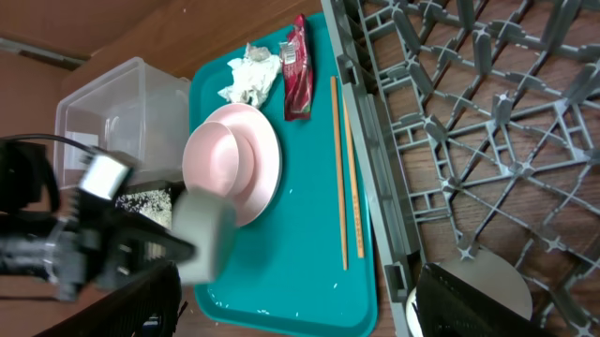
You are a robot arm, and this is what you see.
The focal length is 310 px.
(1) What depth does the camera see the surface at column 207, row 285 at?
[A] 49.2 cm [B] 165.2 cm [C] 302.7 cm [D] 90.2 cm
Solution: [A]
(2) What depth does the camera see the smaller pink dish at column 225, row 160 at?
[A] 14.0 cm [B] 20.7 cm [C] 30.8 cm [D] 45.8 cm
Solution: [D]
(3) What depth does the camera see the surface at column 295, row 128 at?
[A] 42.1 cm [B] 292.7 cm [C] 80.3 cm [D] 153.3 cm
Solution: [A]
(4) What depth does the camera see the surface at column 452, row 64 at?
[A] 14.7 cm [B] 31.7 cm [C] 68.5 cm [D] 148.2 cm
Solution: [B]
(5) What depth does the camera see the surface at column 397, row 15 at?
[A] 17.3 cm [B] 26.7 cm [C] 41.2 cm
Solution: [B]
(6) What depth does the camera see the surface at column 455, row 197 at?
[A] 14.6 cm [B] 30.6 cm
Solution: [B]
